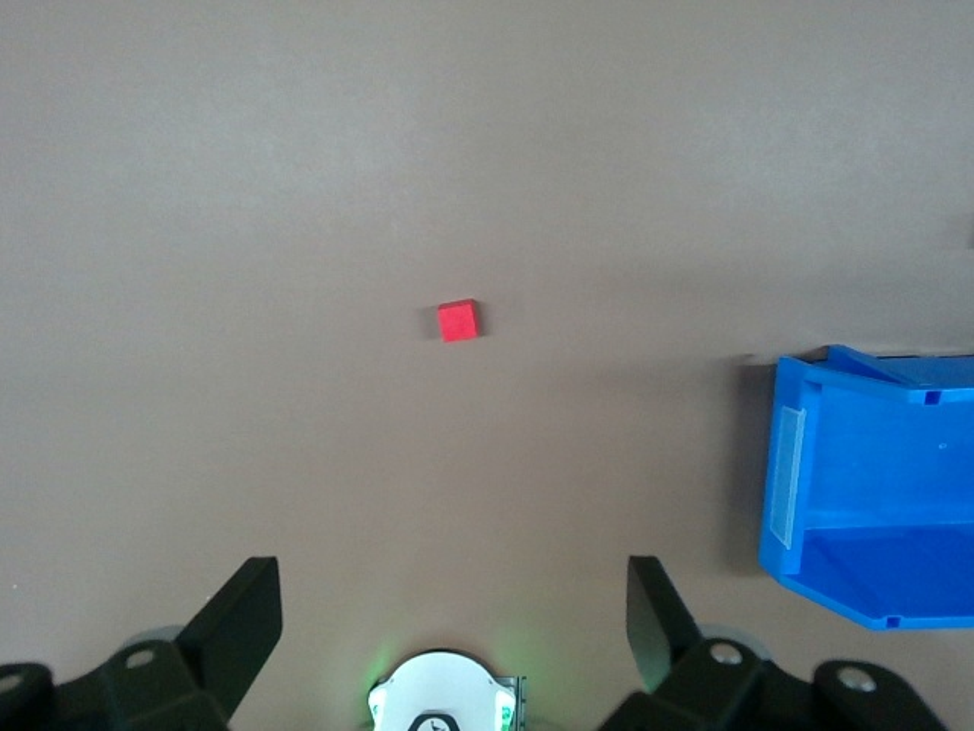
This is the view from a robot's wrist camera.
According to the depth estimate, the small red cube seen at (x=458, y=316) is fifty-nine centimetres from the camera.
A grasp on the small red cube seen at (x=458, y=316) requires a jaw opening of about four centimetres.
